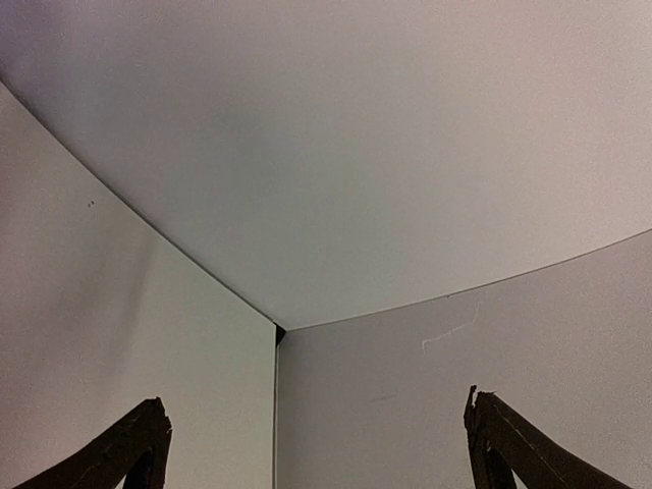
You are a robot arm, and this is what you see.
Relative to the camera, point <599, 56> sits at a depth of fifteen centimetres.
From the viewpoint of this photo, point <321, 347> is forty-one centimetres away.
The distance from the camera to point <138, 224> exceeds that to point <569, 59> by nine centimetres.
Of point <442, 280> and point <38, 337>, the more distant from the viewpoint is point <442, 280>.
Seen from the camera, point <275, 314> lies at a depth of forty centimetres.
